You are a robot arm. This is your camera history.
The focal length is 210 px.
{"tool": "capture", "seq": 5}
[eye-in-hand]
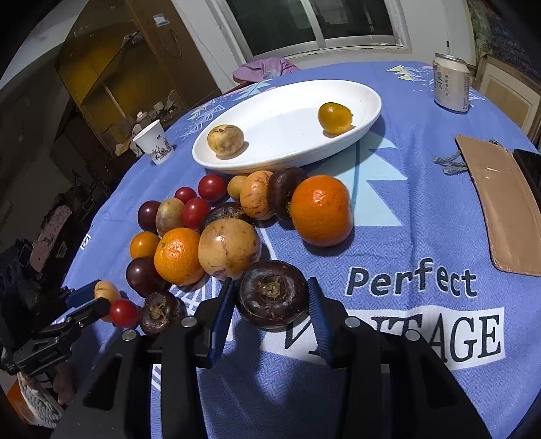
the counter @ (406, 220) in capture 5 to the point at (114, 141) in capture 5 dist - 2180 millimetres
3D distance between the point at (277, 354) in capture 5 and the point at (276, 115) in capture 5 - 321 millimetres
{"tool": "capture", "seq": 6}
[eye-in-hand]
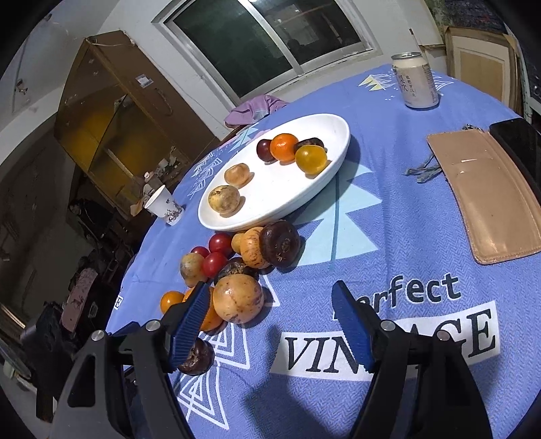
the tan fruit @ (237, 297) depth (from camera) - 155 millimetres
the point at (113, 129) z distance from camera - 1202 millimetres
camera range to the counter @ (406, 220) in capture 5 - 128 millimetres
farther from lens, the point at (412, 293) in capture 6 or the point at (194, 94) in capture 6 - the point at (194, 94) in capture 6
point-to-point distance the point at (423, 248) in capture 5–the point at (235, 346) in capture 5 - 134 millimetres
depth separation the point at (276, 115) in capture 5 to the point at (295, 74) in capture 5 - 171 millimetres
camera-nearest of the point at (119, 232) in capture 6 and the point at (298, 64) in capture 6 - the point at (298, 64) in capture 6
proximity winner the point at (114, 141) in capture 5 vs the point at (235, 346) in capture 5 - the point at (235, 346) in capture 5
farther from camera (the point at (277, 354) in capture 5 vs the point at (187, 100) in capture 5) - the point at (187, 100) in capture 5
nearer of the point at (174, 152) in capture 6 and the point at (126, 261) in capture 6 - the point at (174, 152) in capture 6
